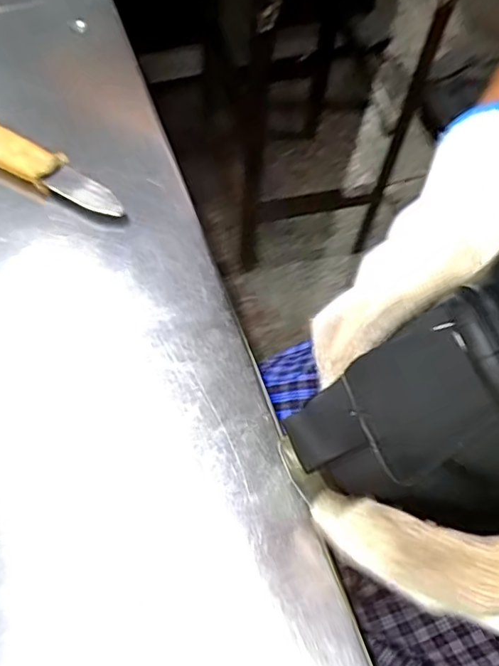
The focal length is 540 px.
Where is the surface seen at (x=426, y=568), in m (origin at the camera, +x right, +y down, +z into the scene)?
(0.058, 0.078, 0.172)

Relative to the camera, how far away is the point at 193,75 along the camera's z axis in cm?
140.1

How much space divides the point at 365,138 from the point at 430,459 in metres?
1.335

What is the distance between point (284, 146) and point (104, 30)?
94.5 centimetres

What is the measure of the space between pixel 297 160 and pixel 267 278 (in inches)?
13.68

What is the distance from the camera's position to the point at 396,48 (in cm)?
157.6

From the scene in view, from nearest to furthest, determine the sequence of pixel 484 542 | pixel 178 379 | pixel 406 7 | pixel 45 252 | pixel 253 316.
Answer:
pixel 484 542 → pixel 178 379 → pixel 45 252 → pixel 253 316 → pixel 406 7

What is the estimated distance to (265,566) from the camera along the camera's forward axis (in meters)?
0.248

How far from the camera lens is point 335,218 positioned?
1.271 meters

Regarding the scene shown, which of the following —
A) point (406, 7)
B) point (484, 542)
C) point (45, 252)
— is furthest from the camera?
point (406, 7)

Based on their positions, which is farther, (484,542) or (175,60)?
(175,60)

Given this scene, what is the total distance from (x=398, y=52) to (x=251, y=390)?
1.539 metres

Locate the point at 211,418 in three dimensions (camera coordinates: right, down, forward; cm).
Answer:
(-2.1, 4.6, 28.4)

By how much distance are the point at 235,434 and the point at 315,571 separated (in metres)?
0.079

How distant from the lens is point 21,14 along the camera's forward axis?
17.74 inches

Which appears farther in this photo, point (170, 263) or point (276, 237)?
point (276, 237)

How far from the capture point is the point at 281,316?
1.176 m

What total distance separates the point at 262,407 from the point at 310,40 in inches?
54.29

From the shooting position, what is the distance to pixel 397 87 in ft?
5.189

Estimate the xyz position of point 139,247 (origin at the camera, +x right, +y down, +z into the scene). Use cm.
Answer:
(-6.8, -5.0, 33.7)

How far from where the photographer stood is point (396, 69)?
62.81 inches

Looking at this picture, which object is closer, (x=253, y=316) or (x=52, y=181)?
(x=52, y=181)

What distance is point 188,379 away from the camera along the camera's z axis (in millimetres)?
295
